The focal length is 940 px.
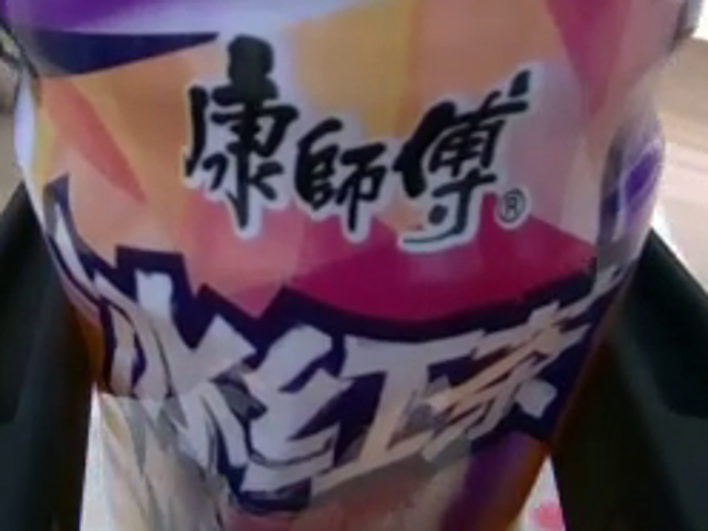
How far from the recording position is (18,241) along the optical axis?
98 millimetres

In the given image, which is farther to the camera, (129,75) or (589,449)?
(589,449)

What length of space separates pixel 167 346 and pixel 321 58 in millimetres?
31

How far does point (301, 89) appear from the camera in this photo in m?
0.063

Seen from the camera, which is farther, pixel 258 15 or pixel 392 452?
pixel 392 452

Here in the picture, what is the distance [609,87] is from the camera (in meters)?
0.070

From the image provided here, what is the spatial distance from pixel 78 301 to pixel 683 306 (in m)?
0.059

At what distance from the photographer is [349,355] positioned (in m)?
0.078

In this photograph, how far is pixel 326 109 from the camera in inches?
2.52

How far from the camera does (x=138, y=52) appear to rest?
2.49 inches

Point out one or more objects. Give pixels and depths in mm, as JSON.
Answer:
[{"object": "bottle", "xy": [361, 92], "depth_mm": 63}]

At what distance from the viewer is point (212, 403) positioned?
0.083m

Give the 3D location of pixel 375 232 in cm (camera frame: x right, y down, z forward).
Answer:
(0.1, -0.3, 7.1)

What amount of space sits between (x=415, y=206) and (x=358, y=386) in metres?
0.018

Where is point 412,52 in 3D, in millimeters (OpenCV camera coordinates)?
(4, -14, 62)

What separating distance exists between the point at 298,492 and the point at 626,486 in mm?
29

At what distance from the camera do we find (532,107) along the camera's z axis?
2.66 inches
